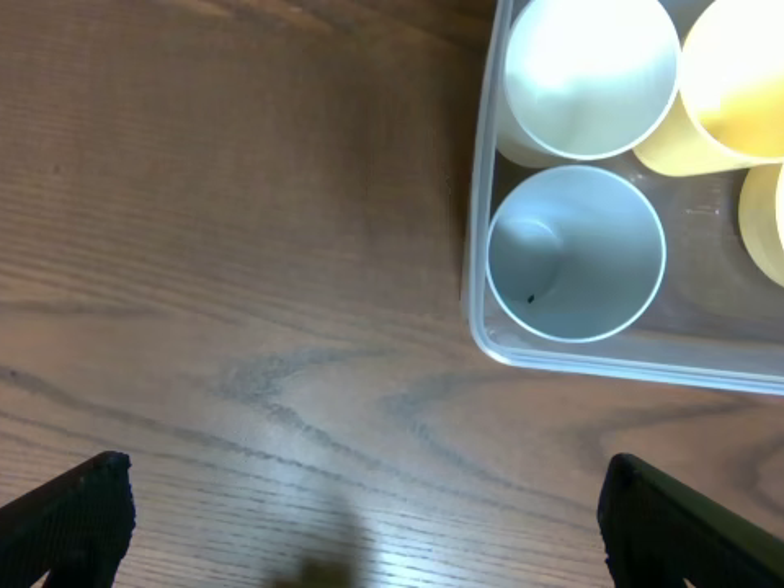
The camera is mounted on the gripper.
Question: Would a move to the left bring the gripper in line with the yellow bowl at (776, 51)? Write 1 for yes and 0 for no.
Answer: 0

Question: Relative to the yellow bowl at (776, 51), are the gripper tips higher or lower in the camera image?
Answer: lower

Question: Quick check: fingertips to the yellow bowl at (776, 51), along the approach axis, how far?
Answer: 19.4 cm

